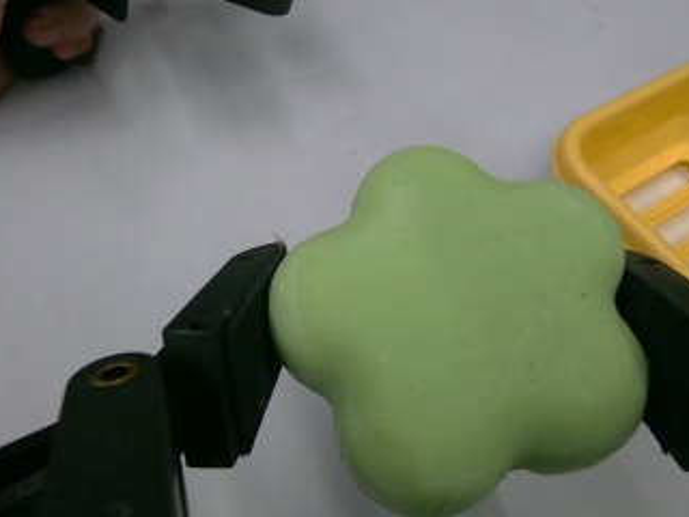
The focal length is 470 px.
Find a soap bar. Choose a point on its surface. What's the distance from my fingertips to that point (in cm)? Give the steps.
Where the fingertips would meet: at (436, 285), depth: about 11.2 cm
Soap bar: at (448, 328), depth: about 7.1 cm
Forward = object depth - fingertip depth = 7.1 - 11.2 = -4.1 cm
Right of the fingertips: about -0.1 cm
Down from the fingertips: about 0.4 cm
Distance = sqrt(forward^2 + right^2 + down^2) = sqrt((-4.1)^2 + (-0.1)^2 + 0.4^2) = 4.1 cm
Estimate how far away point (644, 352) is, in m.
0.078
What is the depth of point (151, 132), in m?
0.211
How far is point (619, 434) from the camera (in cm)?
7.0
